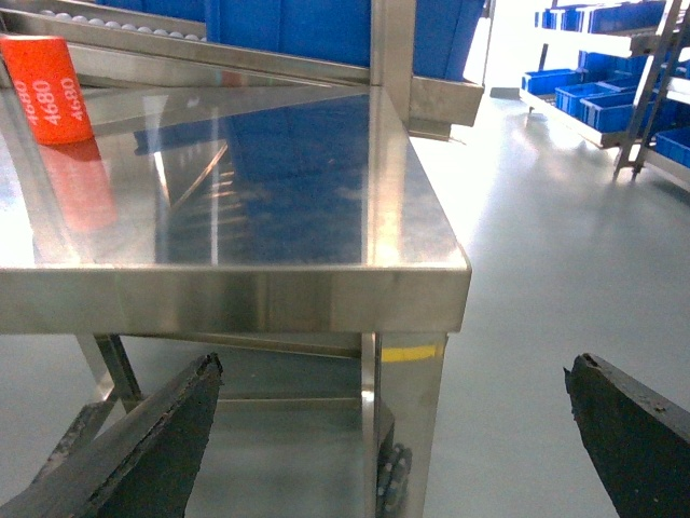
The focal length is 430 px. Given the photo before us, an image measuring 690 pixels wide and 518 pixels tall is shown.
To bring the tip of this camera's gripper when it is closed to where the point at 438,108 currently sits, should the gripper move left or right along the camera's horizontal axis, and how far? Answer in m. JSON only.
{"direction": "right", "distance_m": 0.140}

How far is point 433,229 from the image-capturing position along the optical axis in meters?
0.241

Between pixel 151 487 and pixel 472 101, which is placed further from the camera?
pixel 472 101

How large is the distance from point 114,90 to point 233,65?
0.189 metres

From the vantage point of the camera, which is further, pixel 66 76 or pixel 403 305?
pixel 66 76

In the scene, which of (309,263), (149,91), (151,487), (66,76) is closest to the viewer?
(151,487)

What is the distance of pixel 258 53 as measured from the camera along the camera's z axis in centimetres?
70.4

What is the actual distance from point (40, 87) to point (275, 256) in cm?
30.0

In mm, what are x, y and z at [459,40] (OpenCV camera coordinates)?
(181, -382, 721)

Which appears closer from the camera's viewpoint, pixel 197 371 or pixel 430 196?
pixel 197 371

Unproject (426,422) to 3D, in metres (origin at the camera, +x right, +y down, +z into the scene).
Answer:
(0.049, 0.102, 0.283)

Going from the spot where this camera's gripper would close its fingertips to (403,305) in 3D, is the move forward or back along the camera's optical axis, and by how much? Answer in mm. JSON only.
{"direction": "forward", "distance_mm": 114}

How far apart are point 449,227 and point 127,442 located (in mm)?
203

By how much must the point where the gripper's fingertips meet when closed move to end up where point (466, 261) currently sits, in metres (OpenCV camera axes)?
(0.047, -0.026, 0.111)

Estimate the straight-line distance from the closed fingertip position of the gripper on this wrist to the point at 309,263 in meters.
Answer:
0.119

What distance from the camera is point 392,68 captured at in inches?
26.15

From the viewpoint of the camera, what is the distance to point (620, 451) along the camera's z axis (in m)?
0.081

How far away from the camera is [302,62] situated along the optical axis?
708 mm

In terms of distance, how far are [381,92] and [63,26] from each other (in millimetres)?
524

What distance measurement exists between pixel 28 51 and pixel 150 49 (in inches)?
15.93

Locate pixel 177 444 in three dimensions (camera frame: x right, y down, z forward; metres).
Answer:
(-0.032, 0.033, 0.079)

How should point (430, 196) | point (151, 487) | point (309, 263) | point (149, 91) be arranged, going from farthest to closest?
point (149, 91)
point (430, 196)
point (309, 263)
point (151, 487)

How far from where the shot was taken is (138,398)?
1049 mm

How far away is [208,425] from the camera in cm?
9.3

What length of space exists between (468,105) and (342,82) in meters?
0.221

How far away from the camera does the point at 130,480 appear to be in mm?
66

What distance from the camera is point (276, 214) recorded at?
26.9cm
